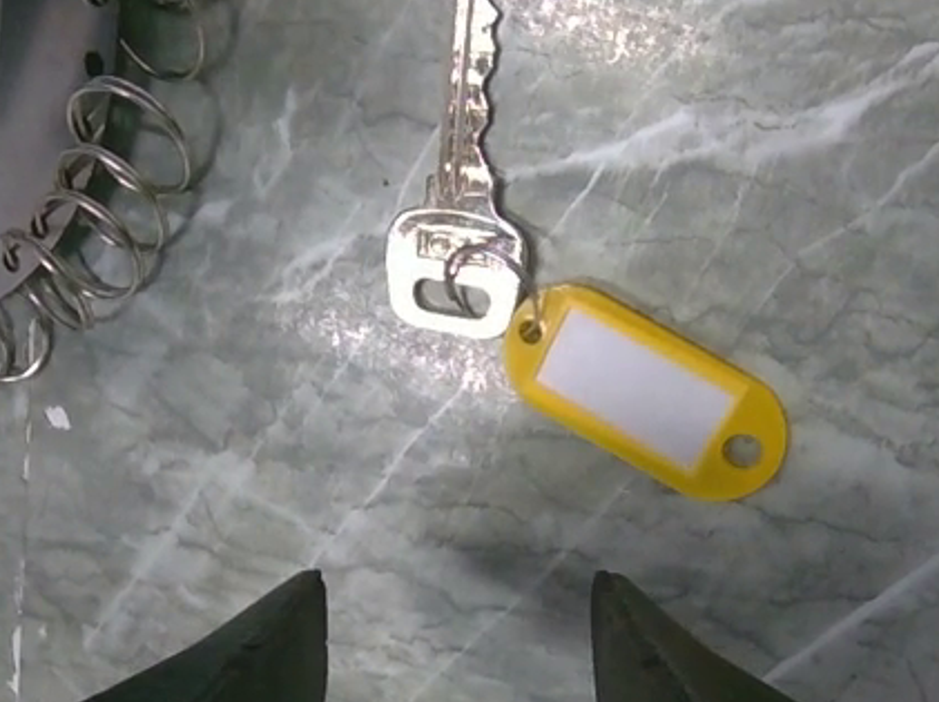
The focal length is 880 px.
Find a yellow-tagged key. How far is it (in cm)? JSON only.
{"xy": [592, 364], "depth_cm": 14.3}
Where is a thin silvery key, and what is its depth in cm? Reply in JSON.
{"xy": [458, 219], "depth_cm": 14.6}
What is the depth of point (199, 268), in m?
0.168
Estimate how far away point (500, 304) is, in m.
0.147
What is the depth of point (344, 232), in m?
0.154
